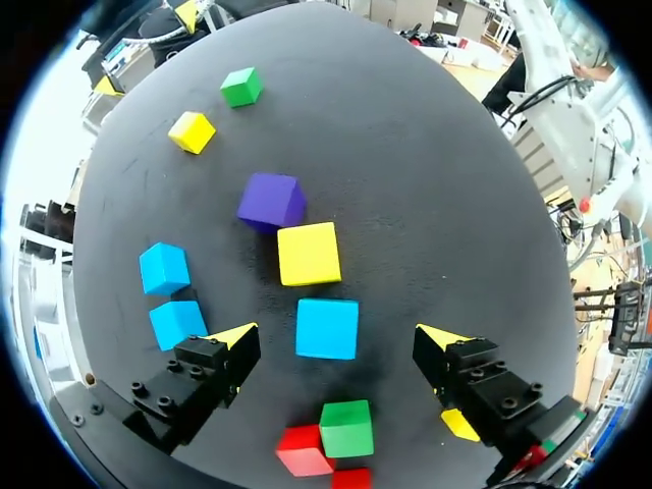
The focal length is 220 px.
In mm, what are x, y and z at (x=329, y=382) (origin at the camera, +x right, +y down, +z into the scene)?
(-4, 90, 124)

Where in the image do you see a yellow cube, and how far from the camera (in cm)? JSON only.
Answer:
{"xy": [308, 254], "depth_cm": 10.9}

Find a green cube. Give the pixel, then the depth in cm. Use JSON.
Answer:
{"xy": [346, 429], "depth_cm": 9.1}

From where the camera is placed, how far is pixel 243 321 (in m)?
0.13

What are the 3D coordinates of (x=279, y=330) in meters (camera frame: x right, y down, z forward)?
(-0.037, 0.054, 0.132)

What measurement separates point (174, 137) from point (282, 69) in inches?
5.68

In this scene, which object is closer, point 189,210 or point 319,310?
point 319,310

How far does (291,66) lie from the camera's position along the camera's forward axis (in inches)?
7.10

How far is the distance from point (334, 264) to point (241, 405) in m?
0.14

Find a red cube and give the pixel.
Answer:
(303, 450)

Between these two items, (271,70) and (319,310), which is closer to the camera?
(319,310)

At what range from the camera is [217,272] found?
14.0 cm

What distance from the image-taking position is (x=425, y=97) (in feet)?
0.54

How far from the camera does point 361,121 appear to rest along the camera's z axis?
0.520ft

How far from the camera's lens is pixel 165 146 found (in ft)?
0.56

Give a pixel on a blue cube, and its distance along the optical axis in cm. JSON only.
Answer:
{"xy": [326, 328], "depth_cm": 10.3}

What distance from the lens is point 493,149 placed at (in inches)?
5.94

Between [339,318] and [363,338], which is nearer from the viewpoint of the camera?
[339,318]

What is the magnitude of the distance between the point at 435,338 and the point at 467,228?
0.311 feet

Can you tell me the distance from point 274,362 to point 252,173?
141mm

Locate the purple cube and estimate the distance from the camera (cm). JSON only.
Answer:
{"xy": [272, 200], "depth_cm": 11.5}

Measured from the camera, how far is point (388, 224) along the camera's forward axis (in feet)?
0.46
